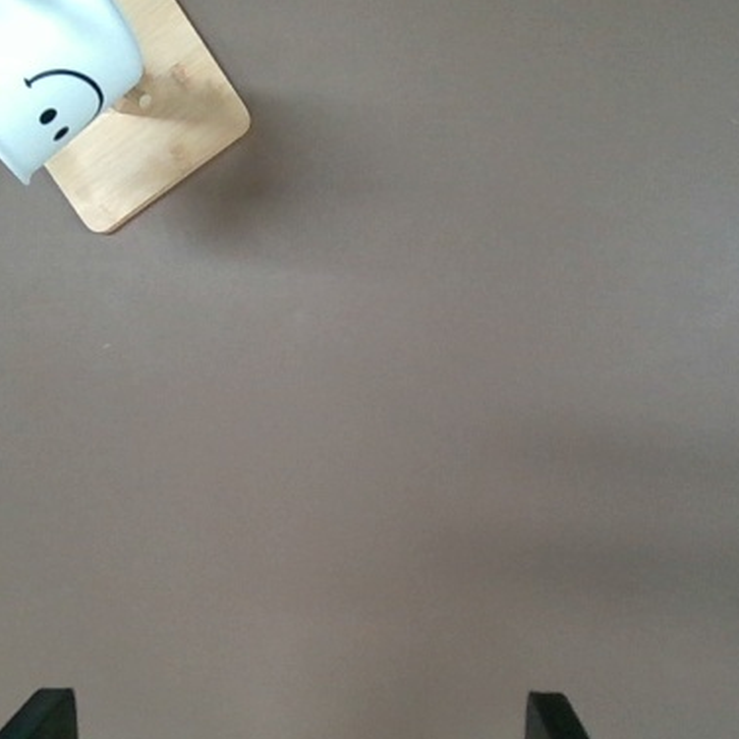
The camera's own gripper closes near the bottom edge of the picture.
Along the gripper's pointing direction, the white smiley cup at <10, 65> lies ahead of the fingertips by 18.7 centimeters.
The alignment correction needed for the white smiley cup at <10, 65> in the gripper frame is 13.9 centimeters left and 21.3 centimeters up.
